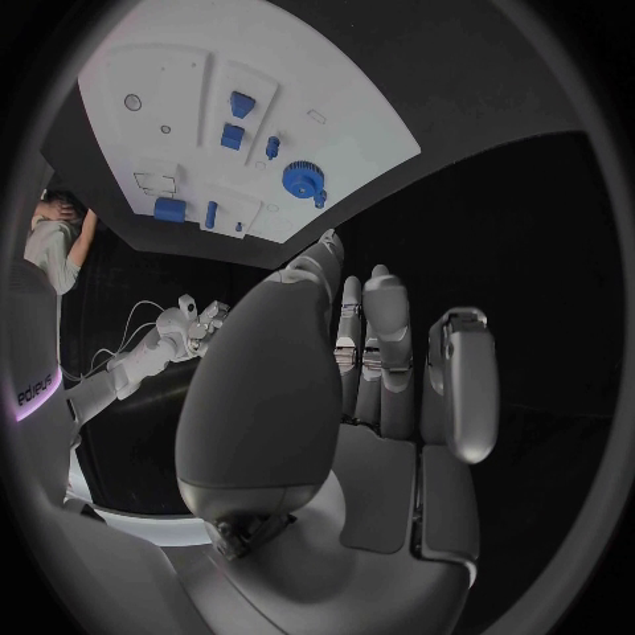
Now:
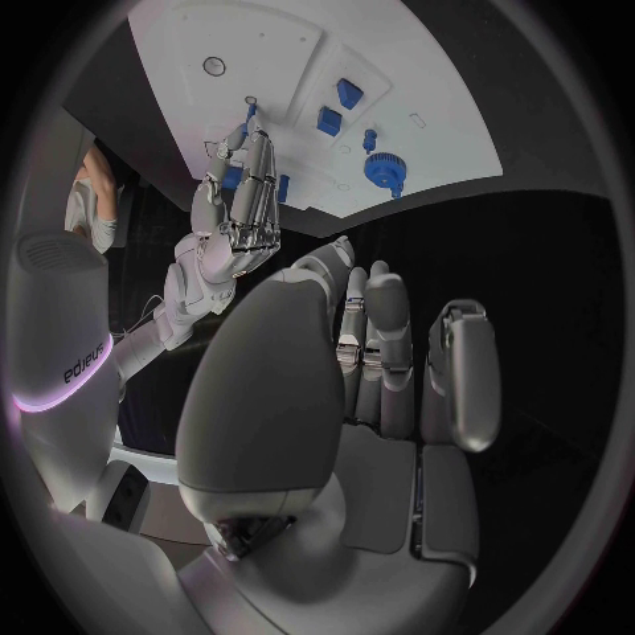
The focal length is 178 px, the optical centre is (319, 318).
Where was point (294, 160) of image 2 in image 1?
[217, 185]
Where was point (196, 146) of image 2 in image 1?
[130, 179]
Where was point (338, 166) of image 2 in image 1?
[259, 185]
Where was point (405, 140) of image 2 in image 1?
[313, 142]
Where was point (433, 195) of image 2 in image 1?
[361, 198]
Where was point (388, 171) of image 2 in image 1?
[304, 179]
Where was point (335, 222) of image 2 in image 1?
[277, 250]
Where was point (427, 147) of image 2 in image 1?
[337, 143]
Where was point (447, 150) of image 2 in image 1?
[358, 140]
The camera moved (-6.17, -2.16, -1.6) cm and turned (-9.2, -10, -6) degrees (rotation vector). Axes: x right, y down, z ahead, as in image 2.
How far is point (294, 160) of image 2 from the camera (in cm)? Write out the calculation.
Same point in image 1: (217, 185)
Lens distortion: too large to triangulate
Estimated depth ≈ 23.7 cm
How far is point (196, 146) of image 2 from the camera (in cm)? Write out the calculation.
Same point in image 1: (130, 179)
Lens distortion: too large to triangulate
Estimated depth ≈ 18.8 cm
